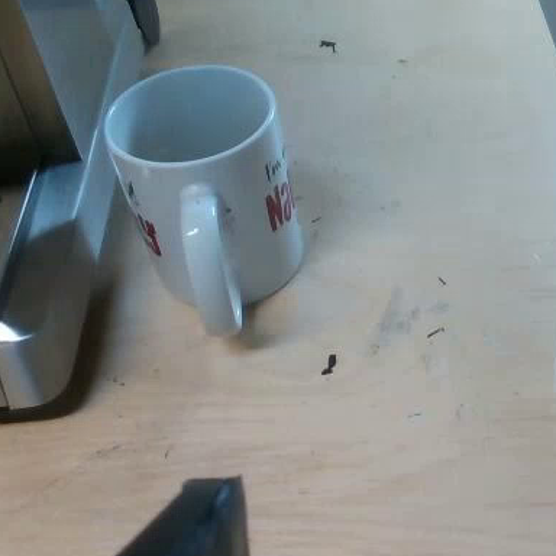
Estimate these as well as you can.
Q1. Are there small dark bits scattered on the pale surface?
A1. Yes, several small dark bits are scattered on it.

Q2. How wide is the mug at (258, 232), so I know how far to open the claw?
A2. 7.9 centimeters.

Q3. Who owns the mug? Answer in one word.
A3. Unknown

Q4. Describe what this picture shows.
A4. A white mug with red and black lettering stands on a pale, wood-like surface scattered with small dark bits, next to a shiny metallic object at the left edge.

